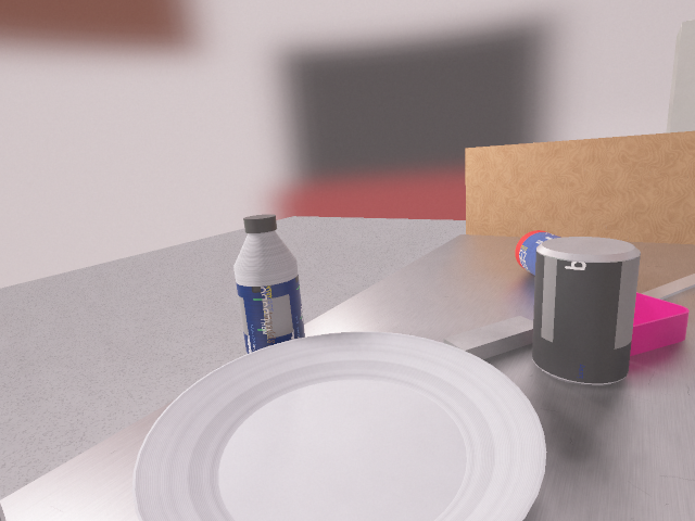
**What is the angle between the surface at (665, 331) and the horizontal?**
around 90 degrees

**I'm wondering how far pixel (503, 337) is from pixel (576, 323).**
around 8.3 centimeters

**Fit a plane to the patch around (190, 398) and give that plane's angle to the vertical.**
around 57 degrees

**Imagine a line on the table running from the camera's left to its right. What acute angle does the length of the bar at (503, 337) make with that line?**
around 24 degrees

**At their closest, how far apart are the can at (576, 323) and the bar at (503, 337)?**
around 1.5 centimeters

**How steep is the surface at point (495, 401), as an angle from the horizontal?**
around 32 degrees

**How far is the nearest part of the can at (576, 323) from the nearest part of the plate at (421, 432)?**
around 6.7 centimeters

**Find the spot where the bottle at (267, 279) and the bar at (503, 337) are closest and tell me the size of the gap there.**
around 13.8 centimeters

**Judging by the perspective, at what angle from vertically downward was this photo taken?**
around 76 degrees

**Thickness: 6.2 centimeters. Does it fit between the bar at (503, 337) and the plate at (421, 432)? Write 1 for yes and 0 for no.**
0

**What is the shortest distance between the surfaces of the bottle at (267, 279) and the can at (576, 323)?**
around 21.4 centimeters

